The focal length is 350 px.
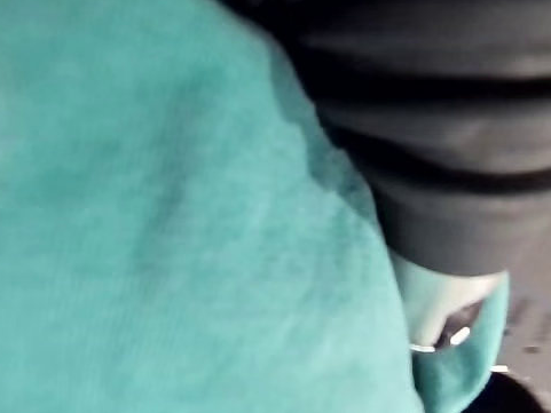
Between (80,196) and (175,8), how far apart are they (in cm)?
3.1

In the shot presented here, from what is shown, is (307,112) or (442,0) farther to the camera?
(307,112)

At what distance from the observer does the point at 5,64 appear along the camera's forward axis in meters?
0.045

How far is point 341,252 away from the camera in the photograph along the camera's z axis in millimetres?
65

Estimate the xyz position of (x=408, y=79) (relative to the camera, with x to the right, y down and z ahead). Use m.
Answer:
(0.019, -0.018, 0.049)

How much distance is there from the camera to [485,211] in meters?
0.057

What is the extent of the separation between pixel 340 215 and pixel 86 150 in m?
0.044

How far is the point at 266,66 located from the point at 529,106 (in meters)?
0.037

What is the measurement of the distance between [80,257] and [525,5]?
6.5cm

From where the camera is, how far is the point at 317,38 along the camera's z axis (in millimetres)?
50

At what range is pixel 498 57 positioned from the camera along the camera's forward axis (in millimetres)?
43

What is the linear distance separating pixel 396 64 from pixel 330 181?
0.074 feet

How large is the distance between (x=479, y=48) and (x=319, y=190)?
0.031m

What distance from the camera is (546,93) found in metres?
0.045

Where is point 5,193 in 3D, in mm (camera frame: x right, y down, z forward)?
(-38, -2, 48)

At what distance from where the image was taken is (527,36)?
0.133 ft

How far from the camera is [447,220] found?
0.061 m

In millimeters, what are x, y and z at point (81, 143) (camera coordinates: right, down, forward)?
(-29, -9, 51)

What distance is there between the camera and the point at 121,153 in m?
0.052
